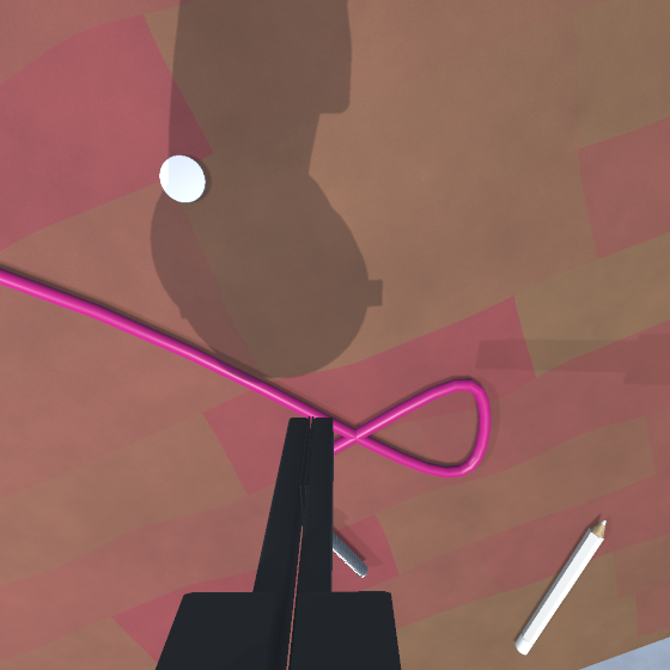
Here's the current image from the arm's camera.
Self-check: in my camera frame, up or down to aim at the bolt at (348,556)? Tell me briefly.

Down, toward the bolt at (348,556).

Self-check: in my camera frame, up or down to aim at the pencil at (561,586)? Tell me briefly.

Down, toward the pencil at (561,586).

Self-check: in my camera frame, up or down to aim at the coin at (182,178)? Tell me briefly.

Up, toward the coin at (182,178).

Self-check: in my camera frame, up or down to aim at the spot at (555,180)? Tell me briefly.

Up, toward the spot at (555,180).

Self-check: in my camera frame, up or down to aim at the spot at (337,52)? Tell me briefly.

Up, toward the spot at (337,52).

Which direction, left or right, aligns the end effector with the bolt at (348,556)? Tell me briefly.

Right, that's it.

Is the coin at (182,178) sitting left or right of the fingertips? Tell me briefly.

Left, no doubt.

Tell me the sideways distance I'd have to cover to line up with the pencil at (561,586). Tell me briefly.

Roughly 16.9 centimeters to the right.

